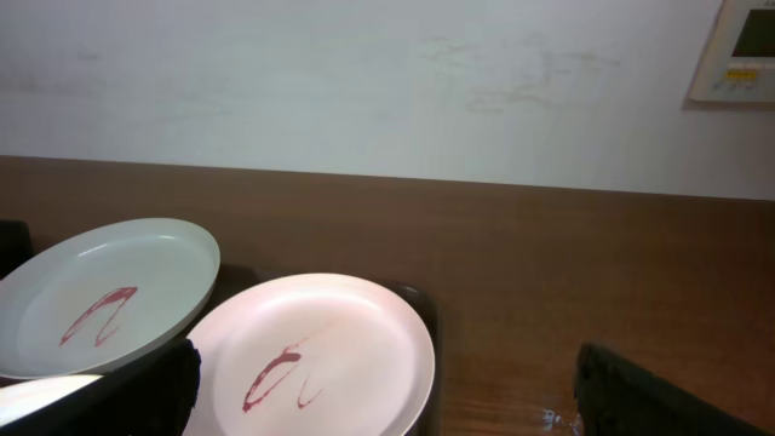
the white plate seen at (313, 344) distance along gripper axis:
17 cm.
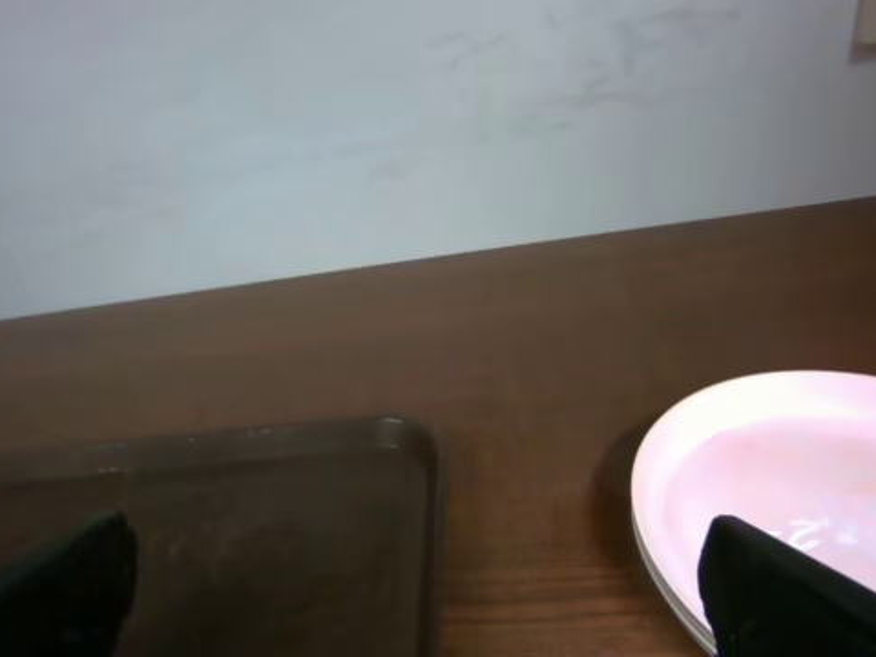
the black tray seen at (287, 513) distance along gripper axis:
19 cm.
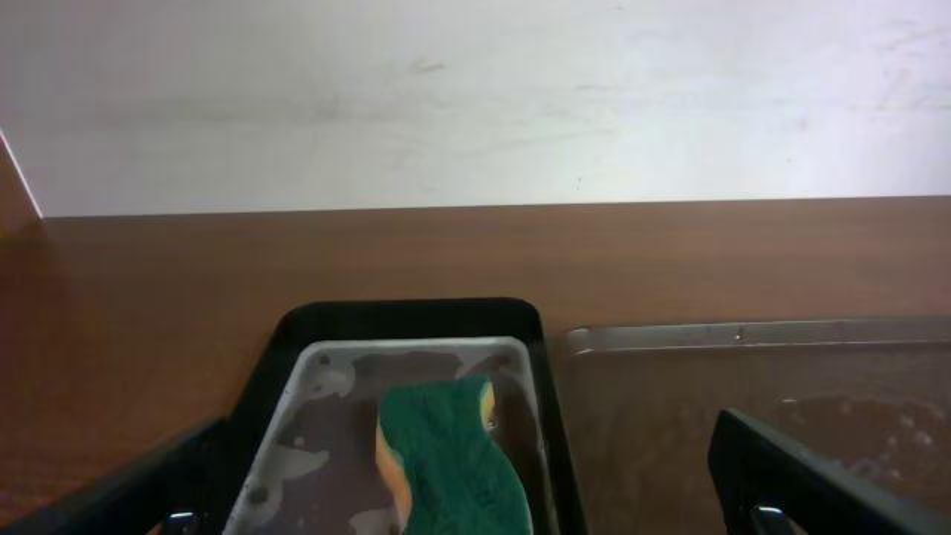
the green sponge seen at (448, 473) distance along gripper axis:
10 cm.
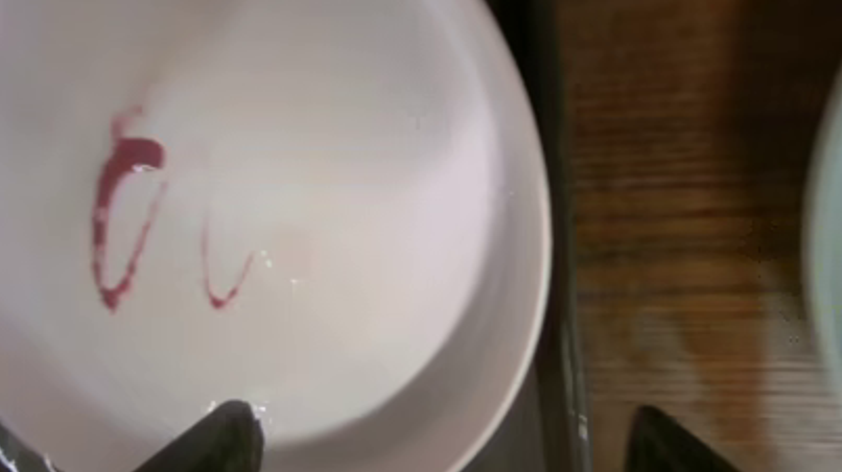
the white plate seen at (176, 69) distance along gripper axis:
10 cm.
